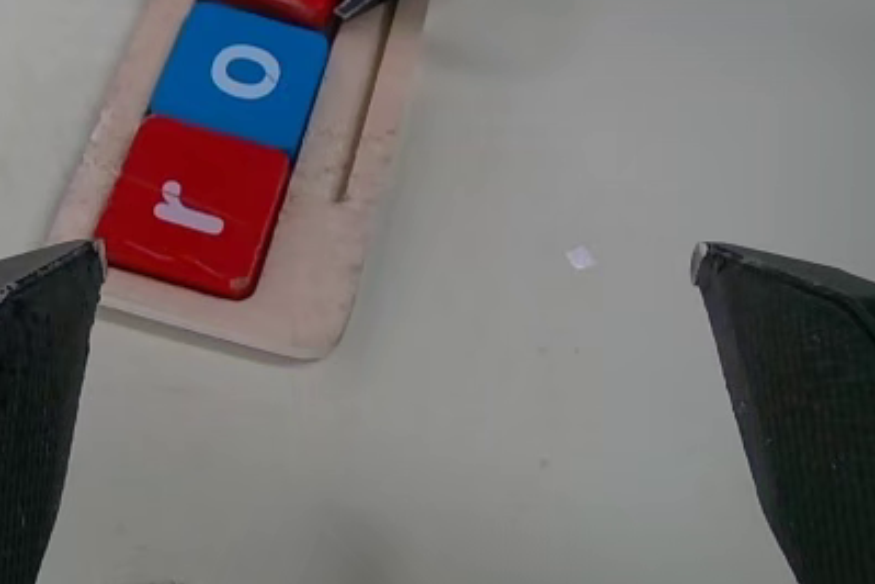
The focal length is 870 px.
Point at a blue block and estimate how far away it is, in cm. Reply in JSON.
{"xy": [242, 75], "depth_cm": 18.5}
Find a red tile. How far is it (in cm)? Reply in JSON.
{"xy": [198, 194], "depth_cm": 17.1}
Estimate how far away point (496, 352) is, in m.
0.17
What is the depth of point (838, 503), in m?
0.07
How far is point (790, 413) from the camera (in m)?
0.08
